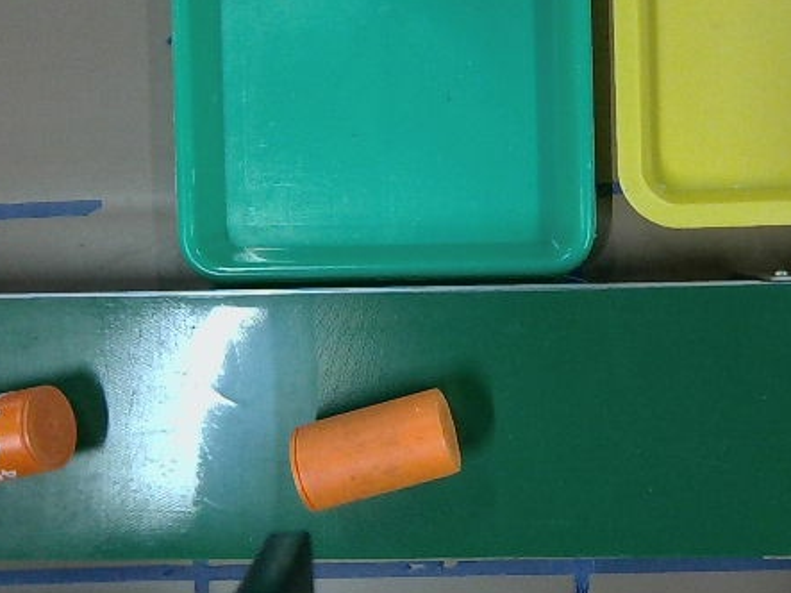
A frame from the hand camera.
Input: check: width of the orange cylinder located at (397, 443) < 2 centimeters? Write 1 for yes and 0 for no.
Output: 0
